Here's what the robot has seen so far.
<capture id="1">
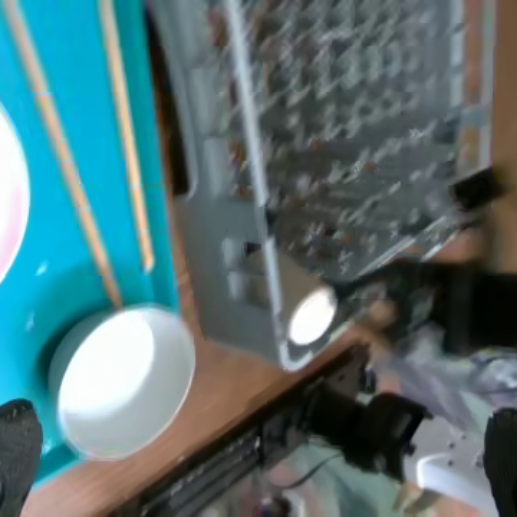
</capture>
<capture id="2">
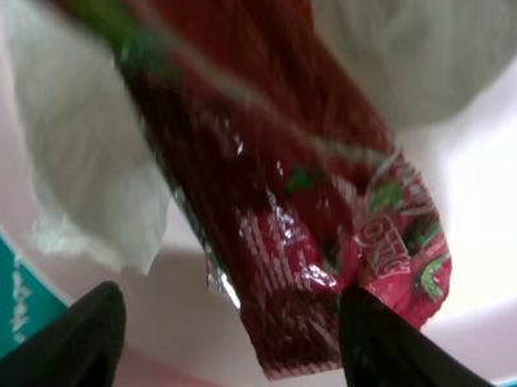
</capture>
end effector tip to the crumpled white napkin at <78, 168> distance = 0.050 metres
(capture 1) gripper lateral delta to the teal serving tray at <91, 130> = 0.130 metres to the left
